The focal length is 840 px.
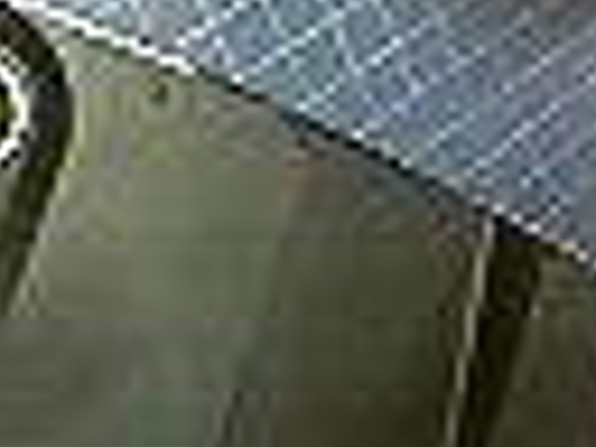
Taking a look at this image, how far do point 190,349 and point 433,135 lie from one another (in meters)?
0.471

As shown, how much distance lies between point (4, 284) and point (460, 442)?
0.318m

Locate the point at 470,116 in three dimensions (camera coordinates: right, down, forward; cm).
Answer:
(17.4, -10.7, 84.0)

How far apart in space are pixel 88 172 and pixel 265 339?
148mm

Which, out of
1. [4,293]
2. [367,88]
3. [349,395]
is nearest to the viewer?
[4,293]

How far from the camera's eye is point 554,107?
898mm

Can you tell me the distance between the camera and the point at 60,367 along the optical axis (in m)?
0.378

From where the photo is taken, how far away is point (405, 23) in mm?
783

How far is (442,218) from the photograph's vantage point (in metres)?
0.557

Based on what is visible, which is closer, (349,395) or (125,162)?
(125,162)

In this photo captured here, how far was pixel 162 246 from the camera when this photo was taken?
0.407 metres

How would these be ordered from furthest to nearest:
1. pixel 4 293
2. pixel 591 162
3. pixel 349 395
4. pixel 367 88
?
pixel 591 162 → pixel 367 88 → pixel 349 395 → pixel 4 293

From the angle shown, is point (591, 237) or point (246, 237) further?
point (591, 237)

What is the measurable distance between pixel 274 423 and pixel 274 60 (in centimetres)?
35.5

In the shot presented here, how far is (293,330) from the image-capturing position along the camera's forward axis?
0.486 meters

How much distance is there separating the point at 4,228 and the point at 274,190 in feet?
0.460

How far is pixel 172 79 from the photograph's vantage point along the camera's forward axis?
409 mm

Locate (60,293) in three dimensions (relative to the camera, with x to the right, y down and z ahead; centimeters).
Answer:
(-10.8, 3.2, 37.8)

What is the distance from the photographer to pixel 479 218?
57.7 centimetres

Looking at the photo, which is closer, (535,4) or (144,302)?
(144,302)

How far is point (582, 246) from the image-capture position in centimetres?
95.5

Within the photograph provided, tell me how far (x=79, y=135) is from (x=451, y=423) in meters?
0.314

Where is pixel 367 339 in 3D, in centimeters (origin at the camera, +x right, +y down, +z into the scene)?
(4.4, 7.3, 51.5)
